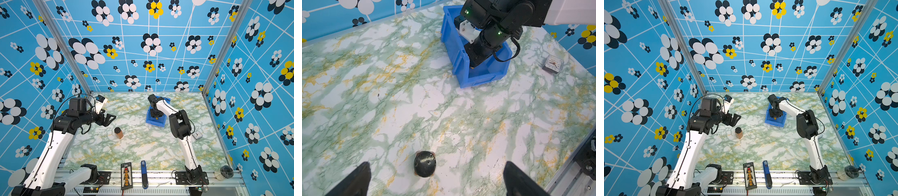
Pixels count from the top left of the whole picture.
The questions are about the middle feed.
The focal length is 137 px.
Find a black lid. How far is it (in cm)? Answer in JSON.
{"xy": [424, 164], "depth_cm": 26.4}
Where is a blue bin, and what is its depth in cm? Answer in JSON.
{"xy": [475, 78], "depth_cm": 41.8}
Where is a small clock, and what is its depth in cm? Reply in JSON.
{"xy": [553, 64], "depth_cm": 53.9}
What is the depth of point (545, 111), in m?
0.48
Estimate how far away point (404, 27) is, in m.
0.53
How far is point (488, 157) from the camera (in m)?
0.39
